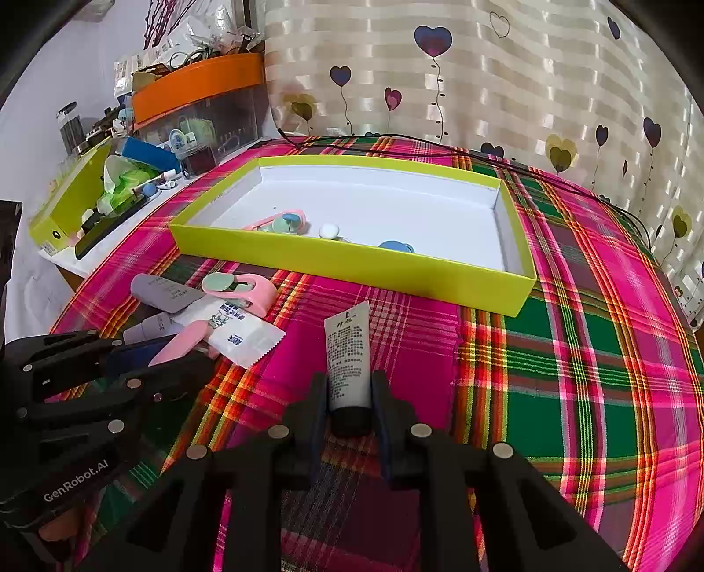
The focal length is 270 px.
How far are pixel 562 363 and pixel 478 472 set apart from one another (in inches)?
4.50

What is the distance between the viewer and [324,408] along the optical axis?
0.096m

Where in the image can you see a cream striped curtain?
(506, 79)

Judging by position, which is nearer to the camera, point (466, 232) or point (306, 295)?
point (306, 295)

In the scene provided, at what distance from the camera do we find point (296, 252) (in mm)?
169

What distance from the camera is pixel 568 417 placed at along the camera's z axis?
104mm

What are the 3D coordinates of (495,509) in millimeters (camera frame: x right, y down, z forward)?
(39, 53, 49)

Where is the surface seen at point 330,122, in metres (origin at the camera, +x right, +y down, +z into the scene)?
(-0.038, -0.378, 0.451)

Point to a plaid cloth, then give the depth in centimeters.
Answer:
(572, 374), 12.0 centimeters

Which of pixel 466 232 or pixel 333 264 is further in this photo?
pixel 466 232

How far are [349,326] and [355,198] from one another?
0.529ft

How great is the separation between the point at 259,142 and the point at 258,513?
2.035ft

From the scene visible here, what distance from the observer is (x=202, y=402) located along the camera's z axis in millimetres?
126

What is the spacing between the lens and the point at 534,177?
32.4cm

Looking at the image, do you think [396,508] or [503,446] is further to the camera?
[396,508]

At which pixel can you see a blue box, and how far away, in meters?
(148, 152), 0.339 meters

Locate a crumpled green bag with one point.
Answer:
(126, 181)

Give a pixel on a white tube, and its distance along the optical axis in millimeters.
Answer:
(350, 357), 124 millimeters

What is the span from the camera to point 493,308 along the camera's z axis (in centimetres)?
15.1

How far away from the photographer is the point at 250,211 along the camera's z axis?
0.818 feet

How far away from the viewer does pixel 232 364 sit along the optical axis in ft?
0.464

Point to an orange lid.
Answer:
[198, 88]

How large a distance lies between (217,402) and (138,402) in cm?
4.9
